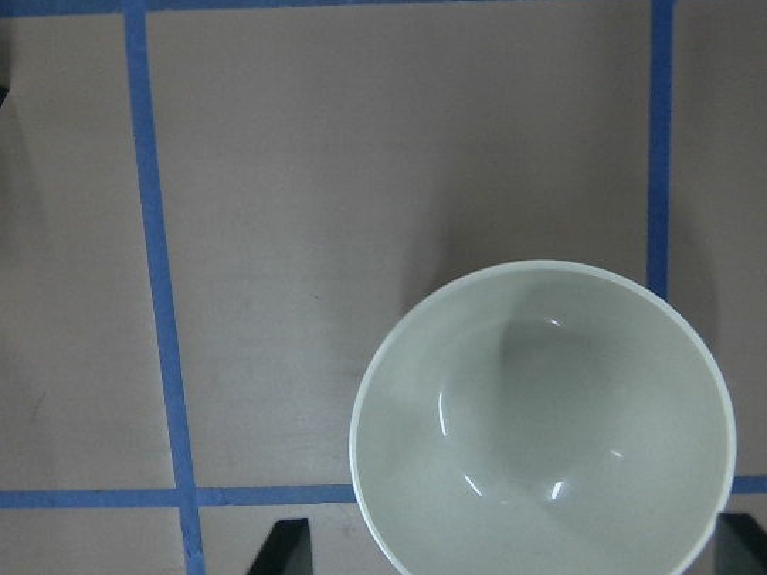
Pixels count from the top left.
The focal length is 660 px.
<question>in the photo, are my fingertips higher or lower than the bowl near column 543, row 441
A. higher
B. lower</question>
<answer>B</answer>
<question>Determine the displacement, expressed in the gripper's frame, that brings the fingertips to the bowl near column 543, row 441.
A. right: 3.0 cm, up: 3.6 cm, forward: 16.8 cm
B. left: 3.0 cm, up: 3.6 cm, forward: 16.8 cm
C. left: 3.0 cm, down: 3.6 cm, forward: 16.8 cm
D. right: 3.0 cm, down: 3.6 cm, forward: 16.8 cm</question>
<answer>D</answer>
